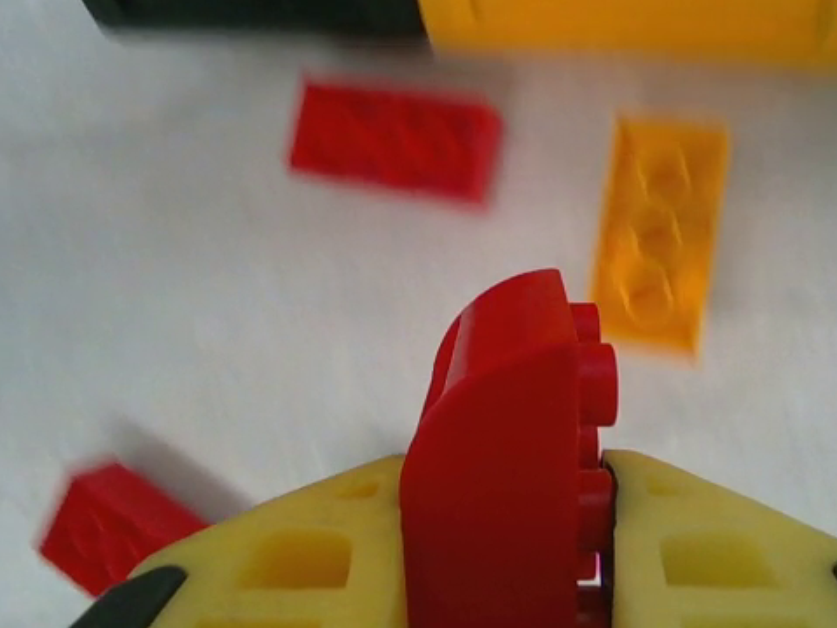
**If a level laser beam moves downward across the image from its top, which of the yellow lego at pixel x=664, y=195 or the red block at pixel x=112, y=520 does it cross first?**
The yellow lego.

**In the camera's view, shifting the gripper which way, left or right, would widen the sideways gap to the red block at pixel x=112, y=520?**
Right.

**If y increases upward from the bottom of the image, is the y of the yellow lego at pixel x=664, y=195 minus the y of the red block at pixel x=112, y=520 positive or negative?**
Positive.

**As the camera sees it, on which side, left or right, is the yellow lego at pixel x=664, y=195 free to be touched without a sideways swipe also catching the red block at pixel x=112, y=520?**
Right.

